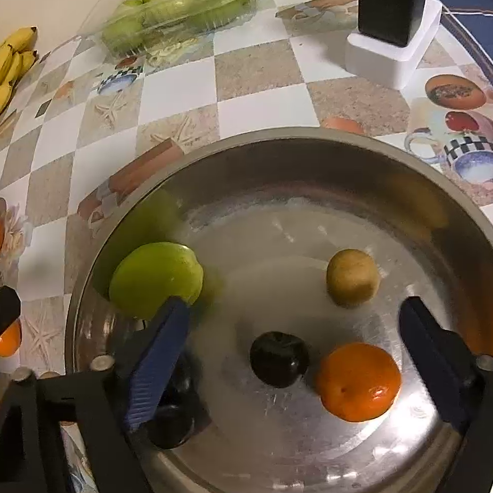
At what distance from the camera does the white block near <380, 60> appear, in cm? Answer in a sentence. The distance between the lens and the white block near <380, 60> is 18 centimeters.
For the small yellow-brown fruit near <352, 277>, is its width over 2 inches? no
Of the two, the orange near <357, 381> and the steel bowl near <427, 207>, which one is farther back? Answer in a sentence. Of the orange near <357, 381> and the steel bowl near <427, 207>, the one with the larger depth is the steel bowl.
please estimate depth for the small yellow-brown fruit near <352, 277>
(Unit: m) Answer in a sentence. Seen from the camera, the small yellow-brown fruit near <352, 277> lies at a depth of 0.13 meters.
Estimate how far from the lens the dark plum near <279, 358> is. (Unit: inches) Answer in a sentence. The distance from the camera to the dark plum near <279, 358> is 5 inches.
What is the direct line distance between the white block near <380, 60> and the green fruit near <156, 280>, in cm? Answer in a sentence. The white block near <380, 60> and the green fruit near <156, 280> sit about 19 centimeters from each other.
